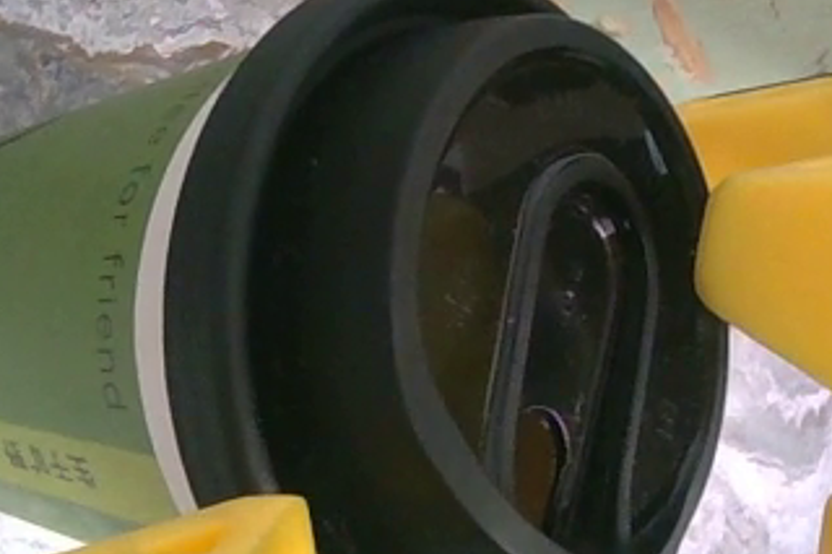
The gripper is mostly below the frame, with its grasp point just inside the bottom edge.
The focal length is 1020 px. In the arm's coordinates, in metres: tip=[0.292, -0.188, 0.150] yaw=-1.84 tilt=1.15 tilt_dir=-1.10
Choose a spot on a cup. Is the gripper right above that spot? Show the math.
Cup: pixel (396, 297)
Spot straight below the gripper: (460, 542)
Offset right in the image ≈ -0.011 m
Offset up in the image ≈ 0.023 m
Image right, in the arm's axes = (cos(yaw), sin(yaw)) = (cos(-1.84), sin(-1.84)) = (-0.266, -0.964)
Image up, in the arm's axes = (-sin(yaw), cos(yaw)) = (0.964, -0.266)
Move = offset right × image right + offset up × image up = -0.011 × (-0.266, -0.964) + 0.023 × (0.964, -0.266) = (0.025, 0.004) m
Goal = tip + move = (0.292, -0.188) + (0.025, 0.004) = (0.317, -0.184) m
Length of the move = √(0.025² + 0.004²) = 0.025 m
Lined up (within 0.02 m)? 0.025 ≥ 0.02, so no
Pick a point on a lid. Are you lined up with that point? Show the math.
Lid: pixel (490, 326)
Spot straight below the gripper: (460, 542)
Offset right in the image ≈ 0.014 m
Offset up in the image ≈ 0.021 m
Image right, in the arm's axes = (cos(yaw), sin(yaw)) = (cos(-1.84), sin(-1.84)) = (-0.266, -0.964)
Image up, in the arm's axes = (-sin(yaw), cos(yaw)) = (0.964, -0.266)
Move = offset right × image right + offset up × image up = 0.014 × (-0.266, -0.964) + 0.021 × (0.964, -0.266) = (0.017, -0.019) m
Goal = tip + move = (0.292, -0.188) + (0.017, -0.019) = (0.309, -0.207) m
Length of the move = √(0.017² + (-0.019)²) = 0.025 m
Lined up (within 0.02 m)? 0.025 ≥ 0.02, so no
